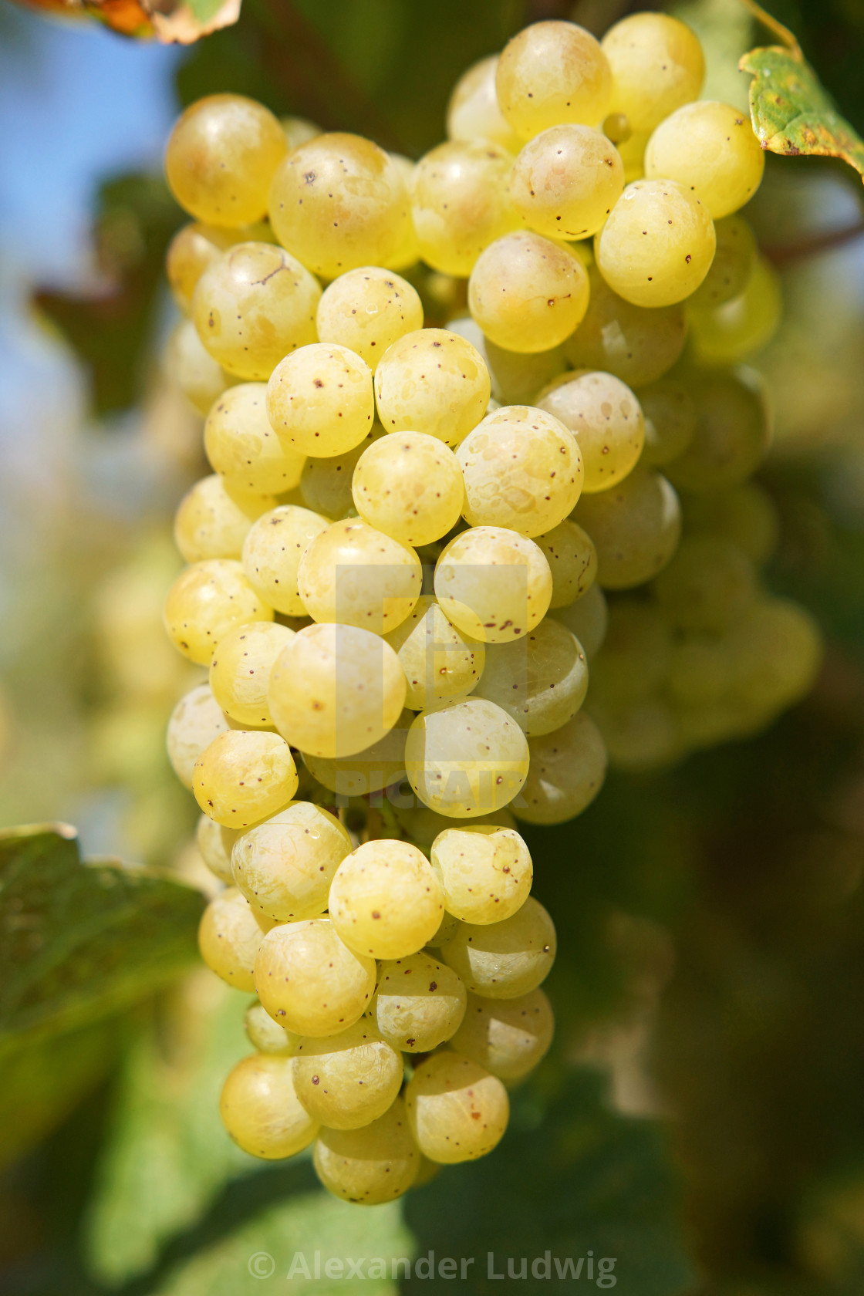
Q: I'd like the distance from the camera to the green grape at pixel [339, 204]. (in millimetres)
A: 138 mm
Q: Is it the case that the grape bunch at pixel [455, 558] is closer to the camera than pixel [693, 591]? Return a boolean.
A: true
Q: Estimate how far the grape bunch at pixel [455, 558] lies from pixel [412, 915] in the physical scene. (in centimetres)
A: 3.8 cm
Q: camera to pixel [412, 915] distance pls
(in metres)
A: 0.123 m
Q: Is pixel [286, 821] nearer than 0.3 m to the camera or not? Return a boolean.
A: true
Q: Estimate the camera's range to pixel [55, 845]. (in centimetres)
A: 15.7 cm
